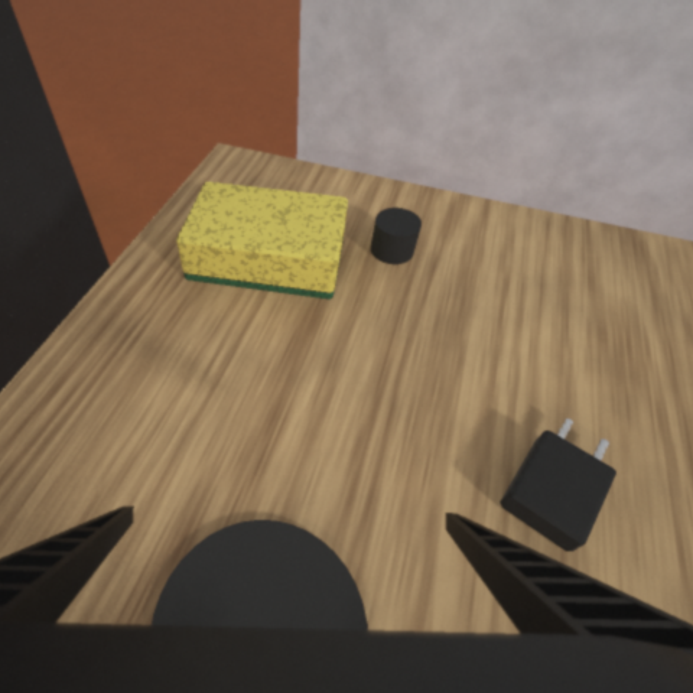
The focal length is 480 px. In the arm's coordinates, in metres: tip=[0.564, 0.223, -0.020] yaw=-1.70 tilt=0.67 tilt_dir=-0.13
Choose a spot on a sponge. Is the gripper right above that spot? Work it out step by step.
Sponge: pixel (264, 240)
Where the gripper would land if it went straight down: (287, 568)
Offset right in the image ≈ -0.019 m
Offset up in the image ≈ 0.190 m
Image right, in the arm's axes = (cos(yaw), sin(yaw)) = (cos(-1.70), sin(-1.70)) = (-0.129, -0.992)
Image up, in the arm's axes = (-sin(yaw), cos(yaw)) = (0.992, -0.129)
Move = offset right × image right + offset up × image up = -0.019 × (-0.129, -0.992) + 0.190 × (0.992, -0.129) = (0.191, -0.006) m
Goal = tip + move = (0.564, 0.223) + (0.191, -0.006) = (0.755, 0.217) m
Distance to move = √(0.191² + (-0.006)²) = 0.191 m
Lined up (within 0.02 m)? 0.191 ≥ 0.02, so no
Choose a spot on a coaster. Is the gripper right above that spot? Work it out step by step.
Coaster: pixel (262, 582)
Where the gripper would land if it went straight down: (287, 568)
Offset right in the image ≈ -0.011 m
Offset up in the image ≈ -0.006 m
Image right, in the arm's axes = (cos(yaw), sin(yaw)) = (cos(-1.70), sin(-1.70)) = (-0.129, -0.992)
Image up, in the arm's axes = (-sin(yaw), cos(yaw)) = (0.992, -0.129)
Move = offset right × image right + offset up × image up = -0.011 × (-0.129, -0.992) + (-0.006) × (0.992, -0.129) = (-0.005, 0.012) m
Goal = tip + move = (0.564, 0.223) + (-0.005, 0.012) = (0.559, 0.235) m
Distance to move = √((-0.005)² + 0.012²) = 0.013 m
Lined up (within 0.02 m)? 0.013 < 0.02, so yes
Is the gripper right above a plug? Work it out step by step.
Plug: pixel (560, 488)
Where the gripper would land if it went straight down: (287, 568)
Offset right in the image ≈ 0.130 m
Offset up in the image ≈ 0.036 m
Image right, in the arm's axes = (cos(yaw), sin(yaw)) = (cos(-1.70), sin(-1.70)) = (-0.129, -0.992)
Image up, in the arm's axes = (-sin(yaw), cos(yaw)) = (0.992, -0.129)
Move = offset right × image right + offset up × image up = 0.130 × (-0.129, -0.992) + 0.036 × (0.992, -0.129) = (0.019, -0.134) m
Goal = tip + move = (0.564, 0.223) + (0.019, -0.134) = (0.583, 0.089) m
Distance to move = √(0.019² + (-0.134)²) = 0.135 m
Lined up (within 0.02 m)? 0.135 ≥ 0.02, so no
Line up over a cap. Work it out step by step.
Cap: pixel (394, 236)
Where the gripper would land if it went straight down: (287, 568)
Offset right in the image ≈ 0.069 m
Offset up in the image ≈ 0.211 m
Image right, in the arm's axes = (cos(yaw), sin(yaw)) = (cos(-1.70), sin(-1.70)) = (-0.129, -0.992)
Image up, in the arm's axes = (-sin(yaw), cos(yaw)) = (0.992, -0.129)
Move = offset right × image right + offset up × image up = 0.069 × (-0.129, -0.992) + 0.211 × (0.992, -0.129) = (0.200, -0.096) m
Goal = tip + move = (0.564, 0.223) + (0.200, -0.096) = (0.764, 0.127) m
Distance to move = √(0.200² + (-0.096)²) = 0.222 m
Lined up before moving (within 0.02 m)? 0.222 ≥ 0.02, so no
